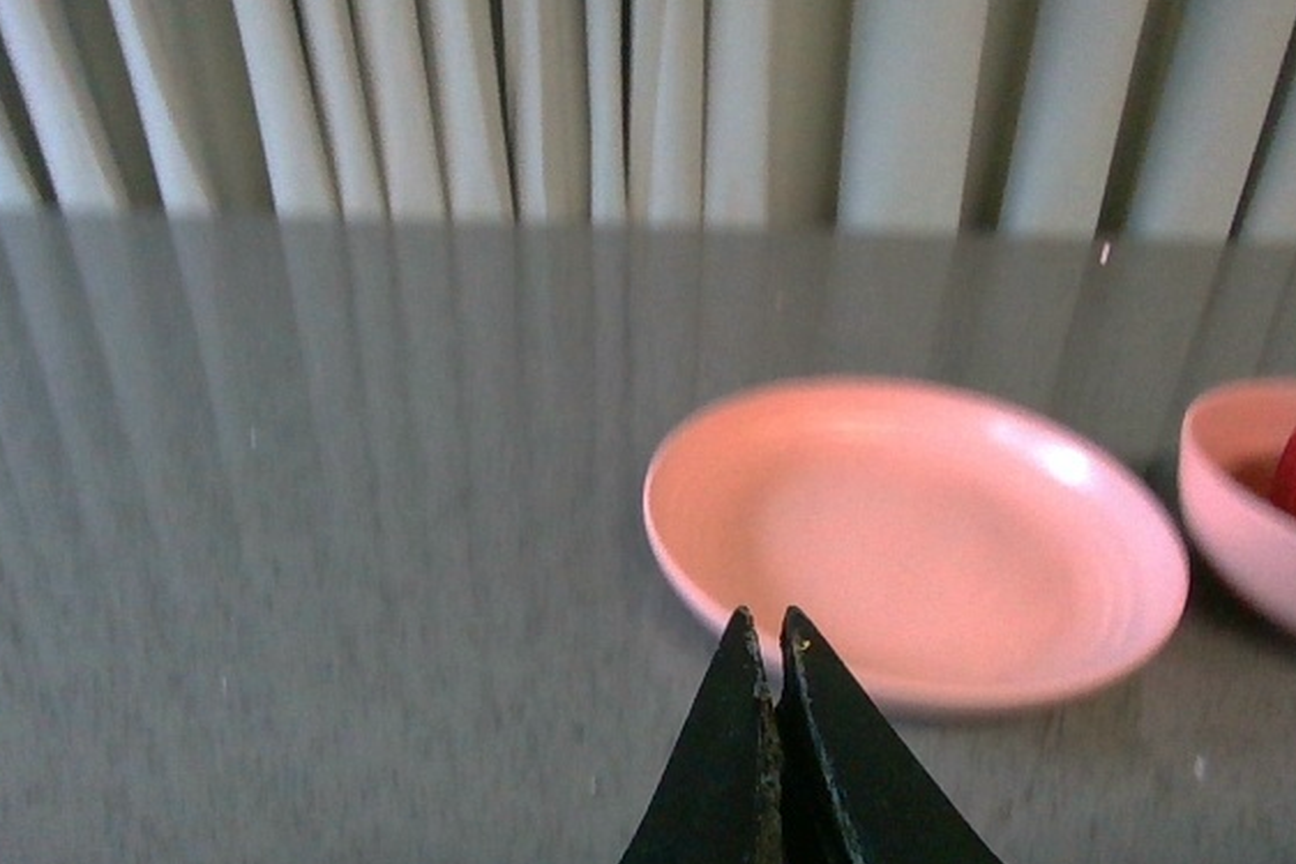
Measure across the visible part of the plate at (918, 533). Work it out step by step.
Actual size ≈ 18.6 cm
Edges: (653, 548), (1184, 548)
Apparent size = 1184 − 653 = 531 px
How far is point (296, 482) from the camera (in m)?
0.399
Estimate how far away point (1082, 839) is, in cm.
25.2
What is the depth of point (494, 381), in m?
0.487
